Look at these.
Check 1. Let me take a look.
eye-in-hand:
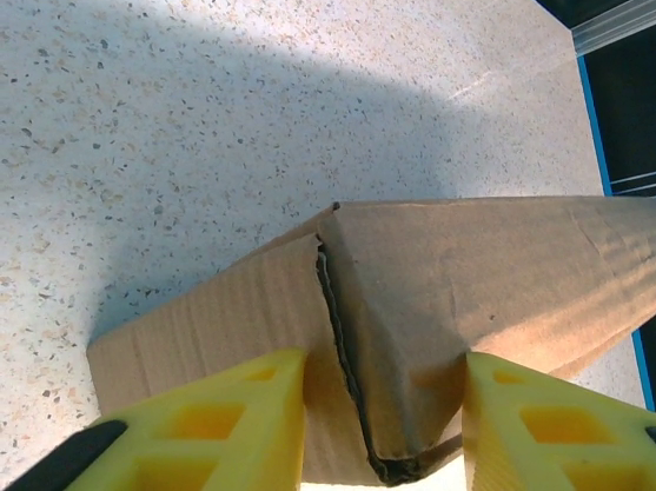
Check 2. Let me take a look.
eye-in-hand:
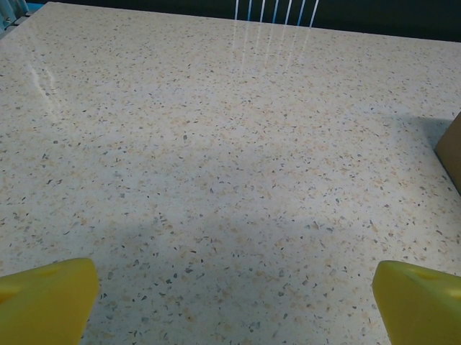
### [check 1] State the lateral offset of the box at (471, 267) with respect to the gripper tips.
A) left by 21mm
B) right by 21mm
B

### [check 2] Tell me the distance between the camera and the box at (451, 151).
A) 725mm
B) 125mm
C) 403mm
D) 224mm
D

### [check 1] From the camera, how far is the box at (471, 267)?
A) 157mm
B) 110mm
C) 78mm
B

